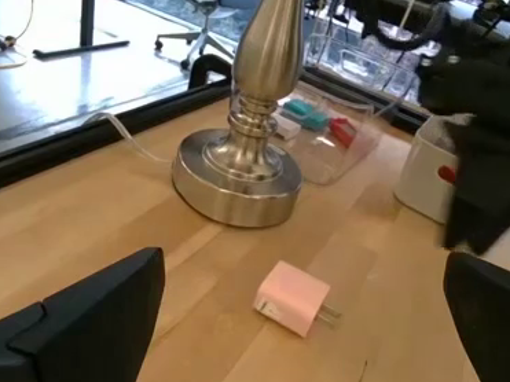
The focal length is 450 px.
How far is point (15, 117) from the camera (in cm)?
213.2
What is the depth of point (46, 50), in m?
2.838
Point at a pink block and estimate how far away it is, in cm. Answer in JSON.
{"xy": [292, 294], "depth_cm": 32.4}
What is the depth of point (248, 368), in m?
0.288
